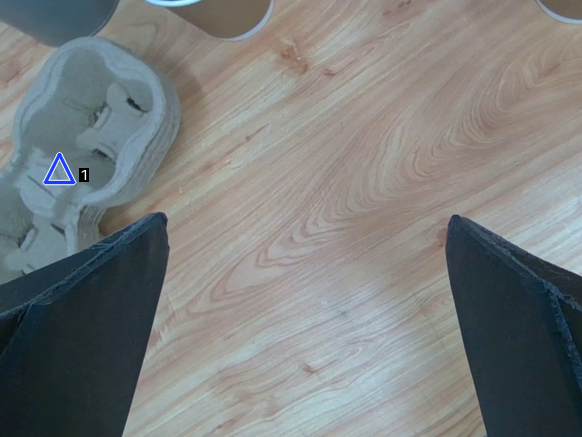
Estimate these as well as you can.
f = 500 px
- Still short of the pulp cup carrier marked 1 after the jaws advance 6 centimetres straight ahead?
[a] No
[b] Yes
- b
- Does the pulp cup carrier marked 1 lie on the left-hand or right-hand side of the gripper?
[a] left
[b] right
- a
